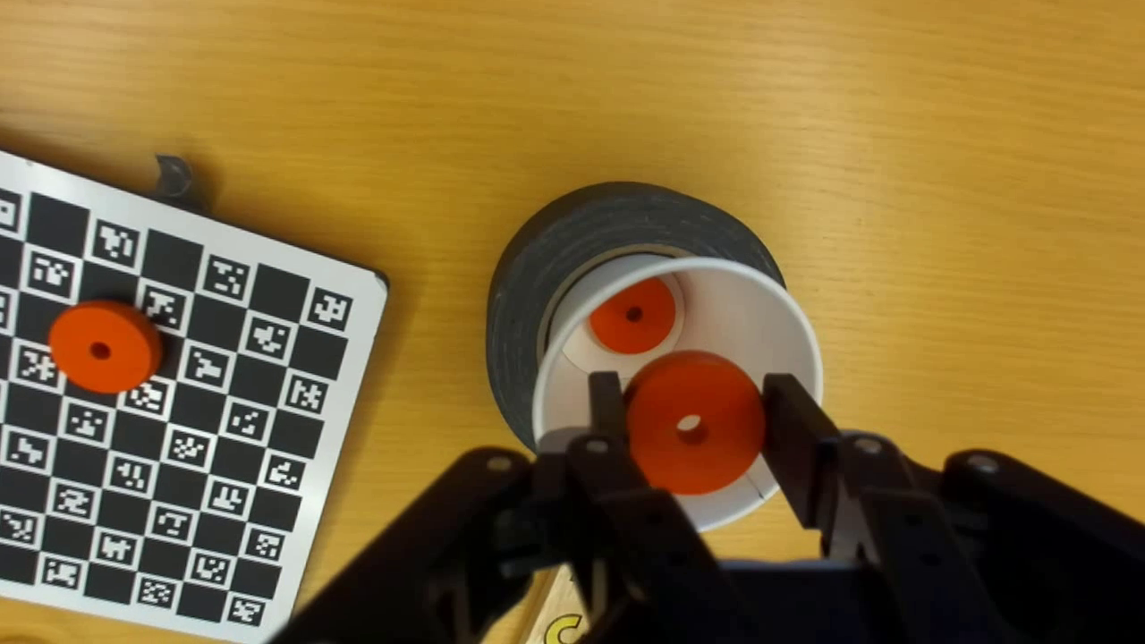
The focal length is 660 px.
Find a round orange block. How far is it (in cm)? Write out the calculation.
Pixel: (707, 461)
Opposite edges: (695, 351), (695, 495)
Size in the image = 495 - 351 = 144 px
Actual size ~ 3.7 cm
Depth = focal length * actual size / size in the image = 660 * 3.7 / 144 = 17.0 cm
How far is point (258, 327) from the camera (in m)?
0.26
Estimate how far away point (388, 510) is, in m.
0.31
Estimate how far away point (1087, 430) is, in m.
0.35
